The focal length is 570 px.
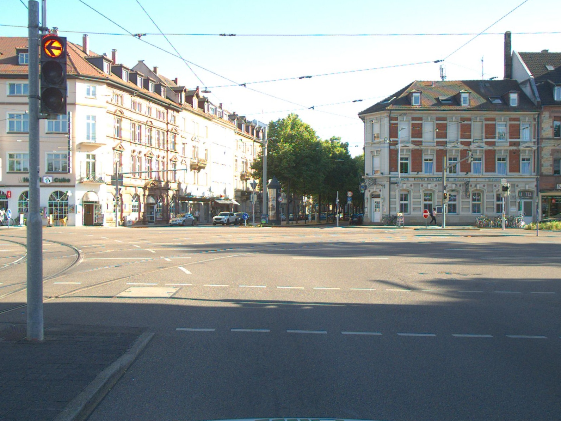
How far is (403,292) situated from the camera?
34.7 ft

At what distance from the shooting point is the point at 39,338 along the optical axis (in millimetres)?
6047

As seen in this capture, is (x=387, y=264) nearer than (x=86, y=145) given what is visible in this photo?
Yes

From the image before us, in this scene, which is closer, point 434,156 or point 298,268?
point 298,268

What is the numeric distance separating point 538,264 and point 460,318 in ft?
28.5

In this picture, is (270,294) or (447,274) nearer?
(270,294)

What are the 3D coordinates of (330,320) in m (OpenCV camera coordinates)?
(0.68, 1.42, 7.72)

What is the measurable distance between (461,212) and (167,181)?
1431 inches

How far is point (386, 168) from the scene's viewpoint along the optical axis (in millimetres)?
58091

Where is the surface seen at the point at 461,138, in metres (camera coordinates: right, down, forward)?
(18.49, -7.05, 58.43)

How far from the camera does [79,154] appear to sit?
186 feet

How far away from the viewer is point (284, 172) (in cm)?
6993

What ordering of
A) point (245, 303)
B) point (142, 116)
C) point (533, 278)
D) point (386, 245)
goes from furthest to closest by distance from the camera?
point (142, 116), point (386, 245), point (533, 278), point (245, 303)

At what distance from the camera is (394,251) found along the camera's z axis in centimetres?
1925

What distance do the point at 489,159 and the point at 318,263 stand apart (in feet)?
159

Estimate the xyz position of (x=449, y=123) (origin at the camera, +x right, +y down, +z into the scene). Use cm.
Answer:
(1733, -852, 5850)

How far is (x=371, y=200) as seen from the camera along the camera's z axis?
59791 mm

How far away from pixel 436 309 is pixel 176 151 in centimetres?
6892

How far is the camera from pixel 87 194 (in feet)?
187

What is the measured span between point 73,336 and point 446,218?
55202 millimetres

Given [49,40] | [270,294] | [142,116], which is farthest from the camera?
[142,116]

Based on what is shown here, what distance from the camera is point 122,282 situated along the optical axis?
10730 mm

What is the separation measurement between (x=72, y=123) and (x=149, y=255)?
4398 cm
